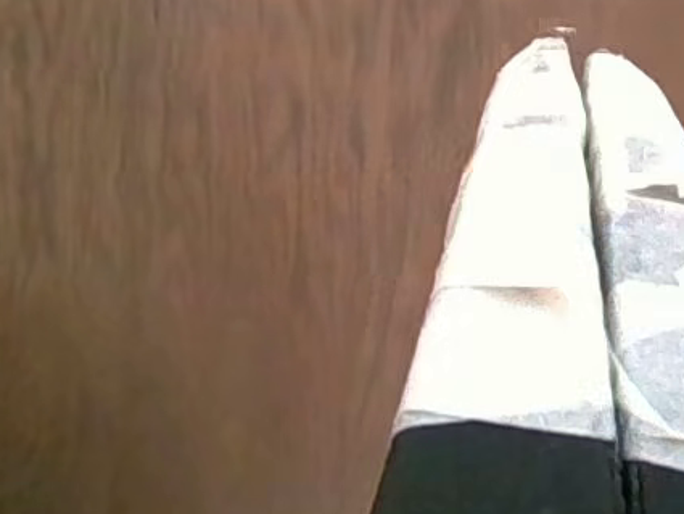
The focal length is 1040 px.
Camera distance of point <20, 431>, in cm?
about 67.2 cm
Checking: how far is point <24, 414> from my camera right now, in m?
about 0.672 m
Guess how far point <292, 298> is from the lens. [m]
about 0.677 m
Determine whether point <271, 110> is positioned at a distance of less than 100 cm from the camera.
yes
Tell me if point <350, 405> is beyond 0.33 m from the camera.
yes
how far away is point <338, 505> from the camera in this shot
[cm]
about 68.7 cm
